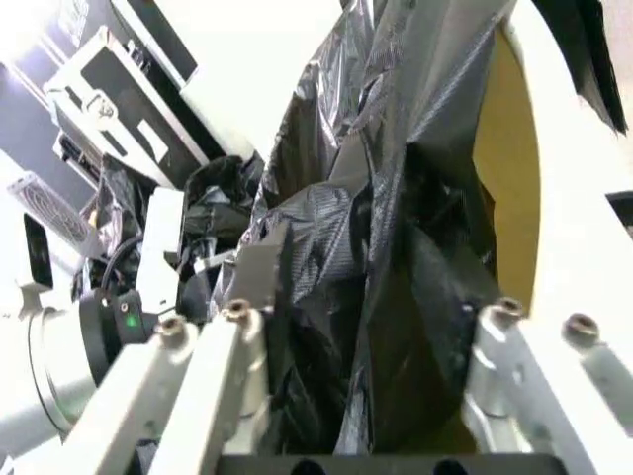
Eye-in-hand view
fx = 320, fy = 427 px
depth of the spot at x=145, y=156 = 110 cm
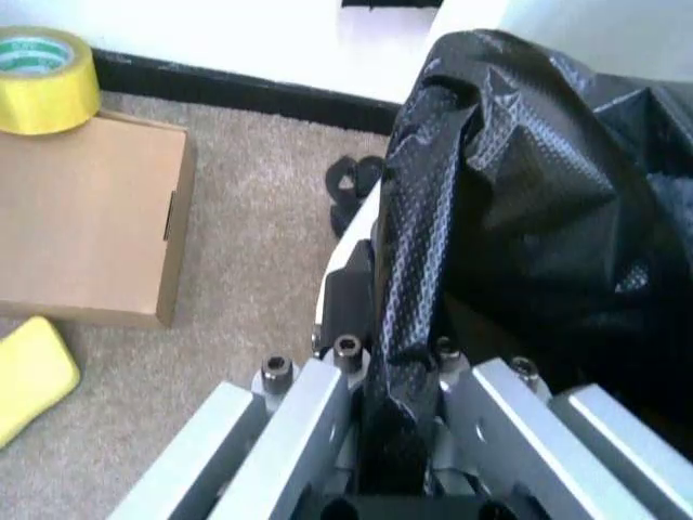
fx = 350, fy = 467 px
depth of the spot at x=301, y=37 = 45 cm
